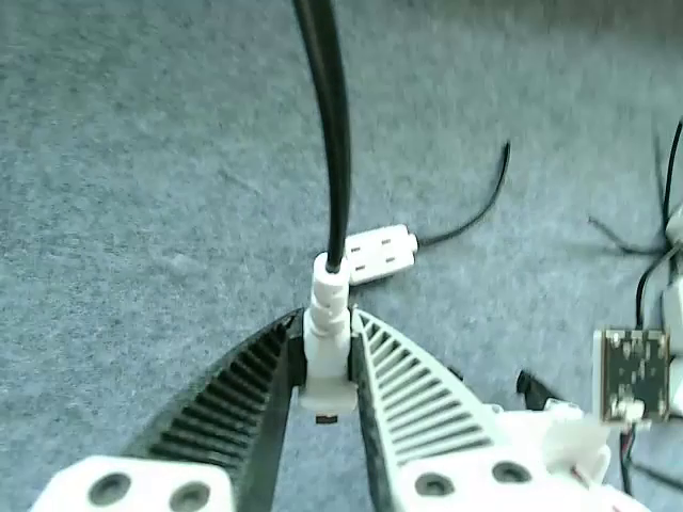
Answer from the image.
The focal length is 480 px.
> Find the real distance, not the image one, between the surface at x=432, y=445 and the plug at x=327, y=352.
My estimate is 4.6 cm.
> Find the depth of the plug at x=327, y=352.
Around 12.4 cm.
> is the camera less than 3.7 cm away from the surface at x=144, y=464
(yes/no)
No.
> How far is the surface at x=593, y=456 from me, looking through this camera?
25.3 cm or so.
